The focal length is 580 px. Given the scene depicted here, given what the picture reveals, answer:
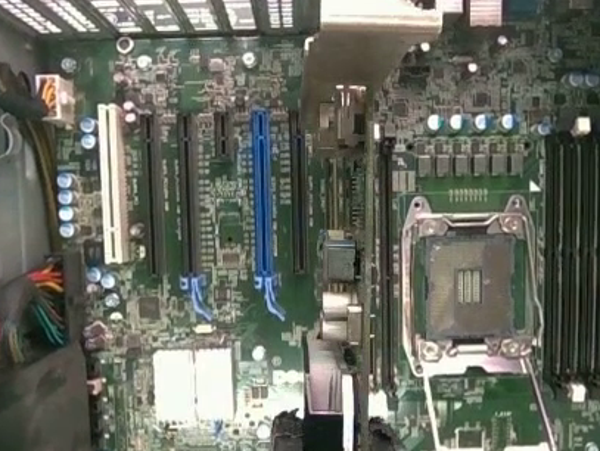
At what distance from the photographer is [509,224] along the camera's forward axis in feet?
1.07

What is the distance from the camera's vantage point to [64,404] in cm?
27.8

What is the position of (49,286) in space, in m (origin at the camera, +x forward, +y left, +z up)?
(0.298, 0.129, -0.032)

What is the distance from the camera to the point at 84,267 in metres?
0.32

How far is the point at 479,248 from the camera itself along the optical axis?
1.076 feet

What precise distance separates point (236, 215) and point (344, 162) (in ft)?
0.22

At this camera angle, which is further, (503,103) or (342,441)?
(503,103)

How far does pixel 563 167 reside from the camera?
328 millimetres

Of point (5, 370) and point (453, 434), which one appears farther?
point (453, 434)

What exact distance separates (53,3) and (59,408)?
0.19 meters

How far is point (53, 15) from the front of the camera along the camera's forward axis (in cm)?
28.8

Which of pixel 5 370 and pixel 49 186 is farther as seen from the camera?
pixel 49 186

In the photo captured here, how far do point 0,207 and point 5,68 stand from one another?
6.5cm

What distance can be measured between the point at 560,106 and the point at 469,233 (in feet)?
0.29

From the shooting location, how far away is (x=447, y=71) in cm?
32.7

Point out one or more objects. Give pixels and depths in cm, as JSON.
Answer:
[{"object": "CPU socket", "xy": [469, 285], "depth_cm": 32.8}]

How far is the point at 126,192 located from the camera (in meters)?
0.33

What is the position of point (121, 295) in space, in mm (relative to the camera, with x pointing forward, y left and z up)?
(329, 101, -40)
